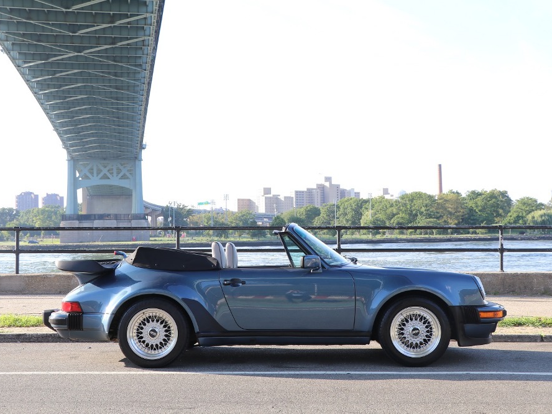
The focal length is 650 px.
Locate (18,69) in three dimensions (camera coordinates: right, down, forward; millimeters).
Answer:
(-19155, -10189, 48624)

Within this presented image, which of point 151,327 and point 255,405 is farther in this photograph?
point 151,327

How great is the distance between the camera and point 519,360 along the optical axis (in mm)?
5714

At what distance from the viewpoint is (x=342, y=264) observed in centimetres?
562

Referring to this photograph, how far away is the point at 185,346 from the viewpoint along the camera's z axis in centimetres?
536

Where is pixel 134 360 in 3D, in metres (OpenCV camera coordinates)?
(-1.17, 1.27, 5.39)

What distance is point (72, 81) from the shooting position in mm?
53976

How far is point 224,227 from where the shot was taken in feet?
34.9

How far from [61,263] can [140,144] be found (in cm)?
7402

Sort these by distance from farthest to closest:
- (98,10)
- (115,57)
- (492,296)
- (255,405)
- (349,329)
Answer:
(115,57) → (98,10) → (492,296) → (349,329) → (255,405)

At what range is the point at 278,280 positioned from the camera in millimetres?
5398

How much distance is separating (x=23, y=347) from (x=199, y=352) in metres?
1.84

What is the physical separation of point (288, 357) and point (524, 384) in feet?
6.93

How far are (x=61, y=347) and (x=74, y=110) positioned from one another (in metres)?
58.0

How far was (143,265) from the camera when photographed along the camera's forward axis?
557cm

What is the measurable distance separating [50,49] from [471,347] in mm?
45020

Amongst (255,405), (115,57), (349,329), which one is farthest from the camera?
(115,57)

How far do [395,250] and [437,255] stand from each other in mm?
25514

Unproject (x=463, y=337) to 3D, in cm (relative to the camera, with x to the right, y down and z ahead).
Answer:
(154, 108, 534)

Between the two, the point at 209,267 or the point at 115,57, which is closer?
the point at 209,267

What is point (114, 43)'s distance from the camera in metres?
44.9

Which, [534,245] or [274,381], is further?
[534,245]

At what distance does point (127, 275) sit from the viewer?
218 inches
